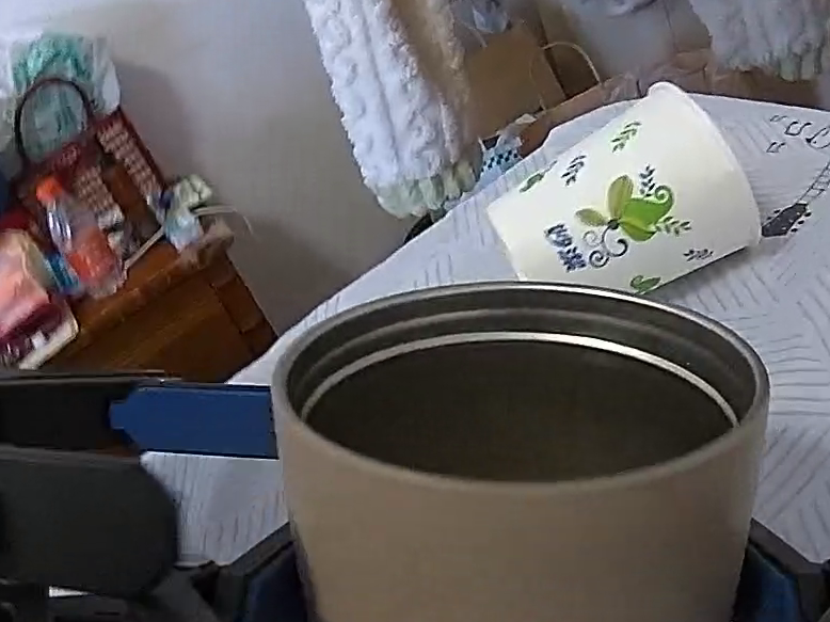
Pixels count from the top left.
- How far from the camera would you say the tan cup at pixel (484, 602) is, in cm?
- 8.6cm
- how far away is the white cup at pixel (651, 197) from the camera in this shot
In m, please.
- 0.249m
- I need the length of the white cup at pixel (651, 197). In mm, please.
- 80mm
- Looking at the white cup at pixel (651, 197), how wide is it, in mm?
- 56mm
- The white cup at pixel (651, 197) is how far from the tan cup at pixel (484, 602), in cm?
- 18.6cm
